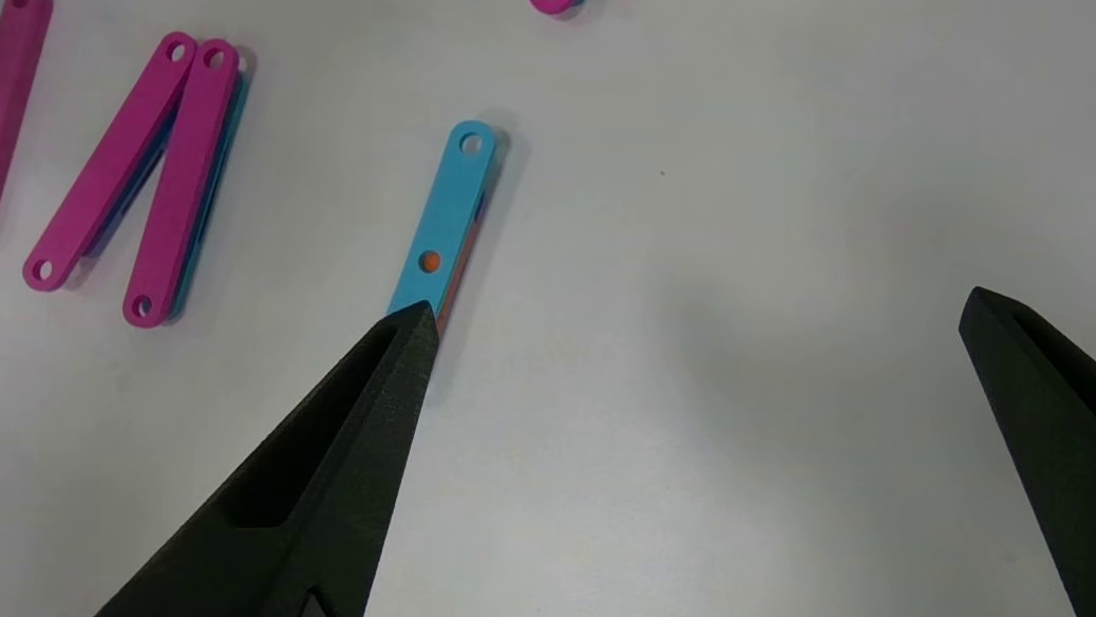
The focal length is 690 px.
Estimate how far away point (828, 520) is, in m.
0.247
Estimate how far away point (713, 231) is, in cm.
26.8
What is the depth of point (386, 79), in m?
0.296
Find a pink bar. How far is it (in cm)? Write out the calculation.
Location: (142, 115)
Edge pixels: (36, 289), (191, 38)
Size in pixels = sqrt((191 - 36)^2 + (289 - 38)^2) = 295 px
True size ≈ 12.8 cm
Depth = focal length * true size / size in pixels = 690 * 12.8 / 295 = 29.9 cm
